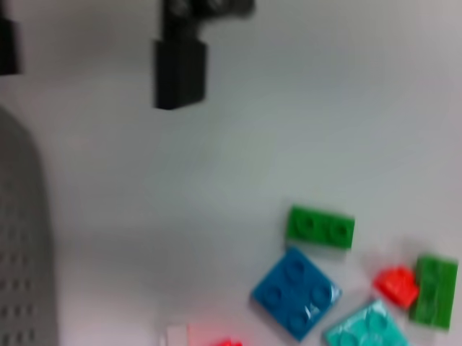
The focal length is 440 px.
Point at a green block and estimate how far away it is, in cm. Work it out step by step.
Position in the image: (312, 226)
Edges: (288, 222), (353, 233)
Apparent size = √((353 − 288)² + (233 − 222)²) = 66 px
True size ≈ 3.1 cm
Depth = focal length × true size / apparent size = 440 × 3.1 / 66 = 20.7 cm
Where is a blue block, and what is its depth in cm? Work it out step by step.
Position in the image: (296, 292)
Edges: (271, 271), (321, 317)
Apparent size = √((321 − 271)² + (317 − 271)²) = 68 px
True size ≈ 3.1 cm
Depth = focal length × true size / apparent size = 440 × 3.1 / 68 = 20.1 cm
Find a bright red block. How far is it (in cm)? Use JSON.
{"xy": [395, 282], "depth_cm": 20.3}
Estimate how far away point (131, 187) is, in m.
0.228
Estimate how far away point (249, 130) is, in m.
0.232
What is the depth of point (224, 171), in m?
0.229
